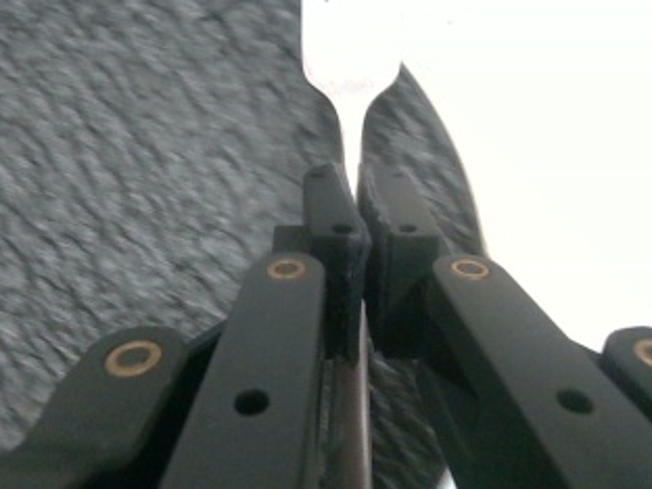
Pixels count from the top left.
How far does the surface at (412, 224) lie from the point of view of this shot?
A. 8.6 centimetres
B. 15.4 centimetres
C. 4.8 centimetres
A. 8.6 centimetres
Need to know if the surface at (90, 287) is further from the camera than the surface at (345, 364).
A. No
B. Yes
B. Yes
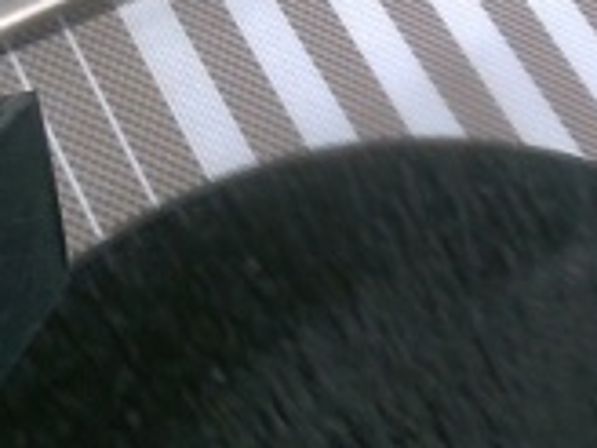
How far does the surface at (85, 391) lie from the point of view of this shot?
A. 28.9 centimetres
B. 6.8 centimetres
C. 14.0 centimetres
C. 14.0 centimetres
Need to know if the surface at (369, 23) is further from the camera than the surface at (449, 413).
A. Yes
B. No
A. Yes
